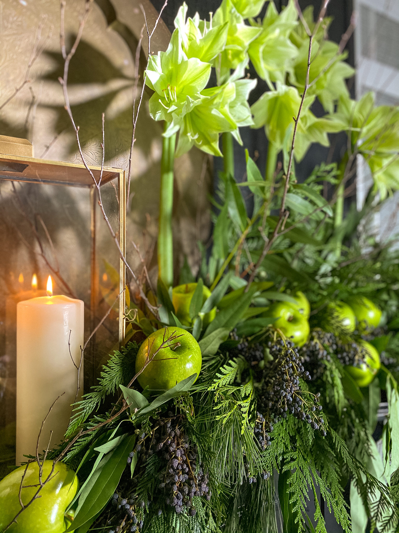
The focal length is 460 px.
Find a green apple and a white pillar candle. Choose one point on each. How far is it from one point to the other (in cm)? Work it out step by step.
Green apple: at (168, 358), depth: about 52.8 cm
White pillar candle: at (46, 368), depth: about 54.3 cm
Offset in the image plane: about 14.7 cm
Depth offset = 54.3 - 52.8 = 1.5 cm
Total distance = sqrt(offset in the image plane^2 + depth offset^2) = sqrt(14.7^2 + 1.5^2) = 14.8 cm
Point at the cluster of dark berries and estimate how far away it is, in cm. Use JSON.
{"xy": [180, 467], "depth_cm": 49.0}
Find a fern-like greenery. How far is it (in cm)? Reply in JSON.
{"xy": [106, 385], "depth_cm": 52.8}
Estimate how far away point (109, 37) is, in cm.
73.4
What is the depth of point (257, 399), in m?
0.584
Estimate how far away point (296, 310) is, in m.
0.718
